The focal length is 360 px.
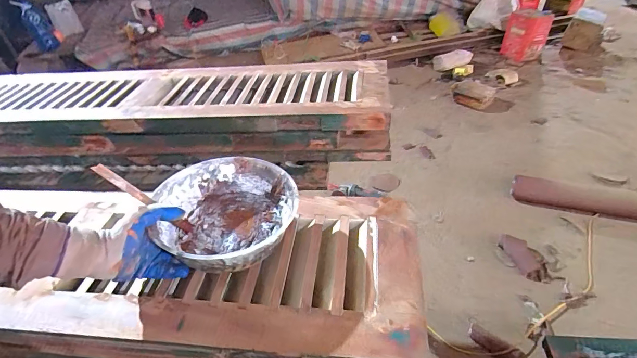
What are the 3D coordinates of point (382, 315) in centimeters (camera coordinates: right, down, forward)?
(7.9, 16.8, 44.4)

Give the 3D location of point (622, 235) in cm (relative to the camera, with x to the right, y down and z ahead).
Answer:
(129.1, 24.0, 152.3)

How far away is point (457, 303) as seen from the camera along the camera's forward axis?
1329mm

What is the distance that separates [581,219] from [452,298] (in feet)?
2.538

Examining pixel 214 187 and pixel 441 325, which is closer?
pixel 214 187

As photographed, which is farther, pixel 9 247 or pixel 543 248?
pixel 543 248

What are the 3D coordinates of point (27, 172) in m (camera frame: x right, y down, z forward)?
(-0.765, -0.017, 0.944)

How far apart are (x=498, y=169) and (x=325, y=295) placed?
1694 mm

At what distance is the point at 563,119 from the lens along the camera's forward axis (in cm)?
229.2

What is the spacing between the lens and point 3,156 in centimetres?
92.9

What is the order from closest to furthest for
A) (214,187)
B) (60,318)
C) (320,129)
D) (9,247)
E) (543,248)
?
(9,247), (60,318), (214,187), (320,129), (543,248)

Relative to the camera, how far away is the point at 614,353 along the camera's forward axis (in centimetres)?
76.5

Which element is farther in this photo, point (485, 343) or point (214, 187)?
point (485, 343)

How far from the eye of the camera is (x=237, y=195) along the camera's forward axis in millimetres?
607

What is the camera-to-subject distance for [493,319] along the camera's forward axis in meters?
1.270

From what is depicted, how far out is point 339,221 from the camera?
577mm

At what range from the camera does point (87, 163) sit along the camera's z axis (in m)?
0.915

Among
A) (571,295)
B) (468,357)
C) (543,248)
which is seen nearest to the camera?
(468,357)

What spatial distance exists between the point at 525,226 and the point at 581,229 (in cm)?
23.5

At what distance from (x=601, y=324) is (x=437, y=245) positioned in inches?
23.08

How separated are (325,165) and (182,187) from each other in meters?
0.366

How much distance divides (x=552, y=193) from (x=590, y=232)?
24.3cm

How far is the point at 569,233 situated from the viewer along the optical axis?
5.078 ft
